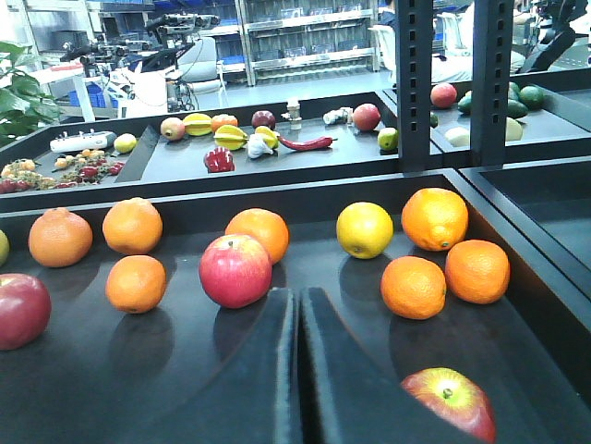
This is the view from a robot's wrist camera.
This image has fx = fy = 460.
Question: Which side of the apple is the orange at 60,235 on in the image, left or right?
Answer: left

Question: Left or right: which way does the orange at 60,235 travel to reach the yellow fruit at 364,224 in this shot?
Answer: right

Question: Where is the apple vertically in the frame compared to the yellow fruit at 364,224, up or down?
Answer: down

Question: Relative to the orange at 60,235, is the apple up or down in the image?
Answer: down

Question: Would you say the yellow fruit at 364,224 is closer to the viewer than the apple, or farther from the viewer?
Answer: farther

